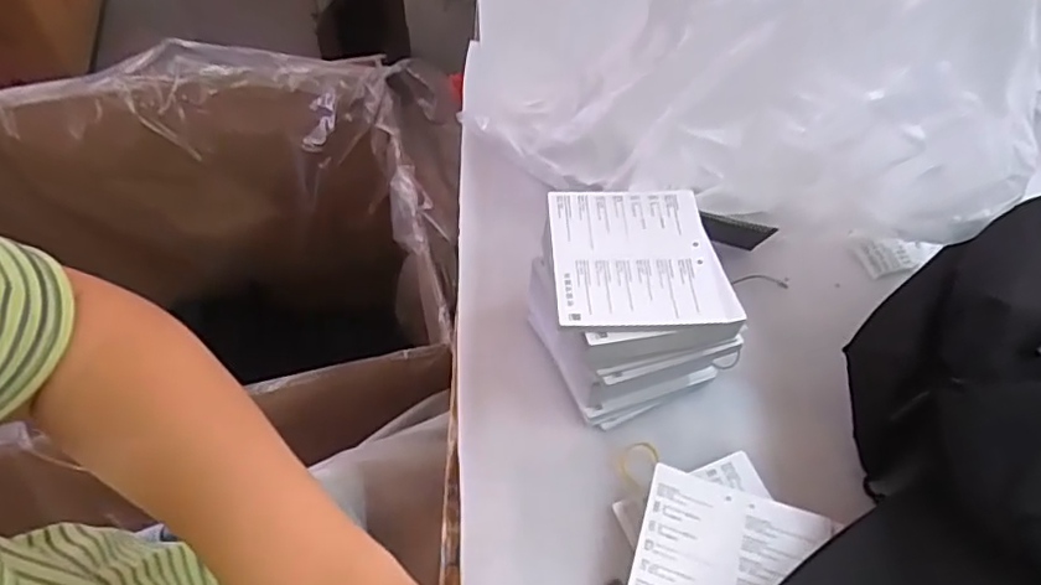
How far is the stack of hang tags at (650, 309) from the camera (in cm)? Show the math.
Edge pixels: (611, 191), (611, 429)
True span: about 14.8 cm
Span in the image = 429 - 191 = 238 px
Focal length: about 710 px
Distance from the camera = focal length * true span / span in the image = 710 * 14.8 / 238 = 44.2 cm
